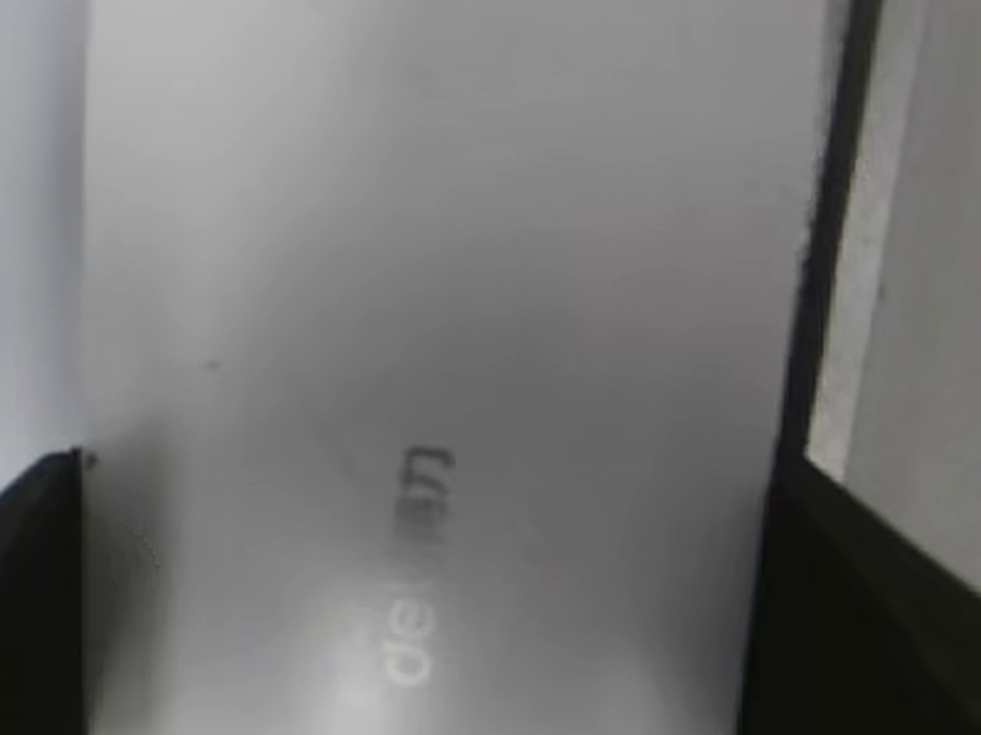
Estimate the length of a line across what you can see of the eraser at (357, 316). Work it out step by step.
Actual span ≈ 6.1 cm
Edge pixels: (82, 308), (789, 331)
Span in pixels = √((789 - 82)² + (331 - 308)²) = 707 px
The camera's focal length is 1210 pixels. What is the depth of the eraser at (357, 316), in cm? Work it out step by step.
Distance = focal length · actual span / span in pixels = 1210 · 6.1 / 707 = 10.4 cm
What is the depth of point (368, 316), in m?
0.104
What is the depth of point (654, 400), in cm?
10.4
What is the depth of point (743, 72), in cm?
10.0
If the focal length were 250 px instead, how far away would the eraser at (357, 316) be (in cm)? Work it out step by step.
Distance = focal length · actual span / span in pixels = 250 · 6.1 / 707 = 2.2 cm
